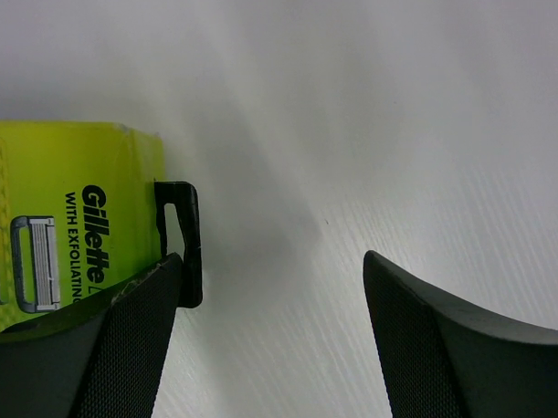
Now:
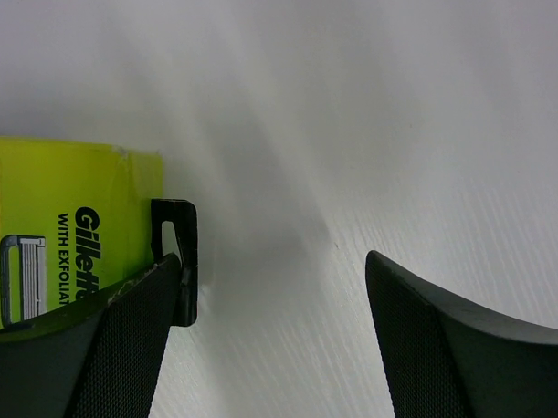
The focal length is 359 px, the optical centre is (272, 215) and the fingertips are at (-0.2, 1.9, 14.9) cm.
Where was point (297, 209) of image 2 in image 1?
[286, 202]
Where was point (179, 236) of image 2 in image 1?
[181, 219]
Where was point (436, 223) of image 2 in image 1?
[427, 213]
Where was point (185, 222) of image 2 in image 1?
[187, 204]
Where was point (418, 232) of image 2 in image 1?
[409, 222]
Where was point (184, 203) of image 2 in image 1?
[184, 184]
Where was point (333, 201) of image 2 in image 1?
[322, 195]
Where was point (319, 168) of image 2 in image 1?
[306, 161]
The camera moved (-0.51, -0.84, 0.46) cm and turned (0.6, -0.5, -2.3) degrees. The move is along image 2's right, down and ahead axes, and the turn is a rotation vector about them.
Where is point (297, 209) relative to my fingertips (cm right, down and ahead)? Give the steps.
Same point in image 1: (286, 202)
Lens distortion: small
Without the rotation = (286, 202) rotated by (-0.6, 0.5, 2.3) degrees = (290, 206)
Disparity in x = 290 - 297 = -7 px, too small to triangulate
Estimated depth ~ 17.5 cm
Right of the camera = (x - centre x) * depth / focal length = (297 - 272) * 17.5 / 359 = 1.2 cm
Down from the camera = (y - centre y) * depth / focal length = (209 - 215) * 17.5 / 359 = -0.3 cm
From the fingertips = (right, down, depth) - fingertips = (1.2, -0.3, 17.5) - (-0.2, 1.9, 14.9) = (1.4, -2.2, 2.6) cm
Would the fingertips close on that exact spot? no
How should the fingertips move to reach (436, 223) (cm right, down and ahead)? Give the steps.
Same point in image 1: (427, 213)
Lens distortion: small
Without the rotation = (427, 213) rotated by (-0.6, 0.5, 2.3) degrees = (431, 223)
Disparity in x = 431 - 436 = -5 px, too small to triangulate
Estimated depth ~ 18.1 cm
Right of the camera = (x - centre x) * depth / focal length = (436 - 272) * 18.1 / 359 = 8.3 cm
Down from the camera = (y - centre y) * depth / focal length = (223 - 215) * 18.1 / 359 = 0.4 cm
From the fingertips = (right, down, depth) - fingertips = (8.3, 0.4, 18.1) - (-0.2, 1.9, 14.9) = (8.5, -1.5, 3.2) cm
Would the fingertips close on that exact spot? no
